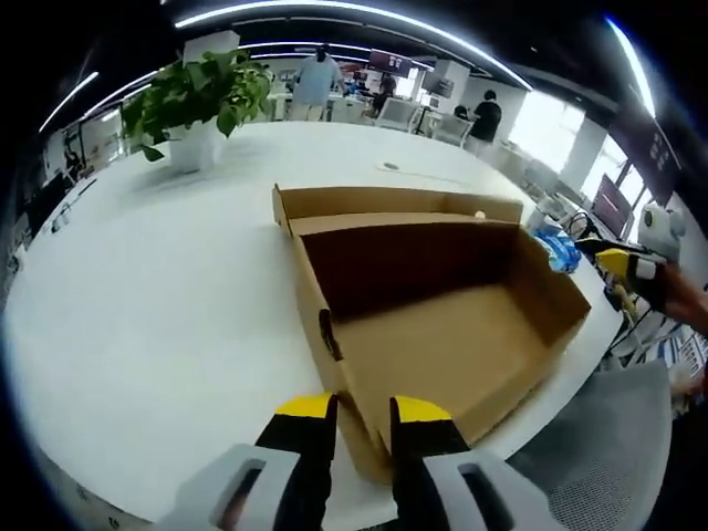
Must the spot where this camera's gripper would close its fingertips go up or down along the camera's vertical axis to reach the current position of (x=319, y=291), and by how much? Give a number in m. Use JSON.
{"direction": "up", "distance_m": 0.049}

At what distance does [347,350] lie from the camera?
185mm

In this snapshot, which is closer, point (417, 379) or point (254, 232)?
point (417, 379)

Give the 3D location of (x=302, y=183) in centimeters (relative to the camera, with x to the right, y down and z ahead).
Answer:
(-11.3, -19.2, 38.4)

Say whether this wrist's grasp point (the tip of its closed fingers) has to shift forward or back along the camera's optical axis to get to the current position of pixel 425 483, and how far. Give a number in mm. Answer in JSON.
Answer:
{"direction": "back", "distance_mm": 78}

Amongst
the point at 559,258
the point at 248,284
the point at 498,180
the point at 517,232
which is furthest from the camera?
the point at 498,180

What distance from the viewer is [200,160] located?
36.6 centimetres

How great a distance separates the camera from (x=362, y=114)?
7.718 ft

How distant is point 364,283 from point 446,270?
0.10 m

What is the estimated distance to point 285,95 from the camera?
6.823ft

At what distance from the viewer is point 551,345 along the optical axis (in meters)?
0.21

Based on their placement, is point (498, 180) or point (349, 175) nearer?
point (349, 175)

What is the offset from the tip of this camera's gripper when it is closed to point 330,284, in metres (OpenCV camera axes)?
(-0.025, -0.053, 0.061)

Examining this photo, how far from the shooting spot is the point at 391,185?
44.3cm

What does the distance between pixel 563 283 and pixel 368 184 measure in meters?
0.38

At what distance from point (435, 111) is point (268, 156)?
11.131 feet

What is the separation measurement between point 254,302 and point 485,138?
11.551 ft

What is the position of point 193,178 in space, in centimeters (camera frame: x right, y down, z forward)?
(-36.5, -23.4, 35.6)

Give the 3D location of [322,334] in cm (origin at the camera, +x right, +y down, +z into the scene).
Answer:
(-2.3, 2.5, 12.3)

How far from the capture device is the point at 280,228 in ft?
0.94

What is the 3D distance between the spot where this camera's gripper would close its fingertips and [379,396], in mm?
51

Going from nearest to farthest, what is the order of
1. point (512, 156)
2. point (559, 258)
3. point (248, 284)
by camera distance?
point (248, 284)
point (559, 258)
point (512, 156)

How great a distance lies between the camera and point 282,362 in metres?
0.18

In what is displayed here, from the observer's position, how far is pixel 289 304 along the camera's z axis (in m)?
0.22

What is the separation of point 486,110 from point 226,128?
332.7 cm

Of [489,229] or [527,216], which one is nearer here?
[489,229]

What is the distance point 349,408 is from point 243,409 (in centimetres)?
9.9
